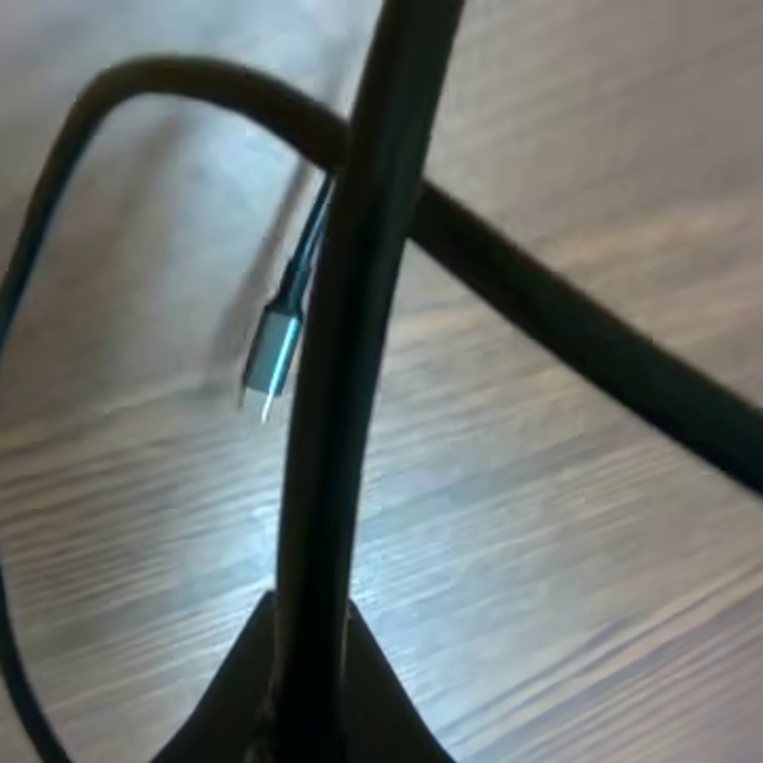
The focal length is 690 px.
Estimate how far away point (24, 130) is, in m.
0.192
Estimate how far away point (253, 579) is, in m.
0.247
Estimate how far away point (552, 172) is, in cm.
22.8
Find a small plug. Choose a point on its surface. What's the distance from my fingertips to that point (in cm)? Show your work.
Where the fingertips would meet: pixel (309, 626), depth ~ 9.5 cm
Small plug: pixel (282, 321), depth ~ 22.1 cm
Ahead = object depth - fingertip depth = 22.1 - 9.5 = 12.6 cm
Right of the fingertips ~ -1.0 cm
Down from the fingertips ~ -5.3 cm
Total distance = sqrt(ahead**2 + right**2 + down**2) = sqrt(12.6**2 + (-1.0)**2 + (-5.3)**2) = 13.7 cm
